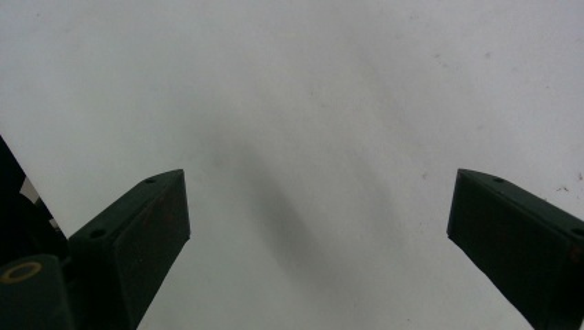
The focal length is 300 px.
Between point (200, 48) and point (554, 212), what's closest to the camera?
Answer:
Point (554, 212) is nearer the lens.
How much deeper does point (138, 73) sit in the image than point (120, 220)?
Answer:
3.2 inches more distance.
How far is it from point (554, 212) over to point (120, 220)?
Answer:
I get 3.8 inches.
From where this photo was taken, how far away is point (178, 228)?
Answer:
3.5 inches or so.
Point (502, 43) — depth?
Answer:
That's 5.6 inches.
